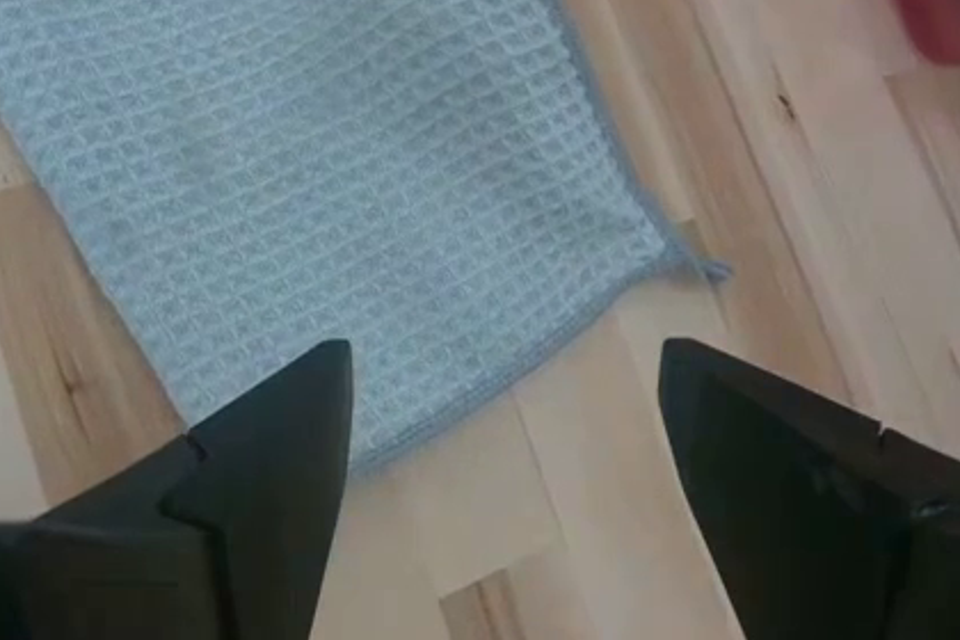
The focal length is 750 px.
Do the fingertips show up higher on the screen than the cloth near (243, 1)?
no
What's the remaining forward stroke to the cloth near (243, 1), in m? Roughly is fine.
~0.16 meters
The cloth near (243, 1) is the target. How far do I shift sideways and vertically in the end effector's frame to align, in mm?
left 72 millimeters, up 43 millimeters
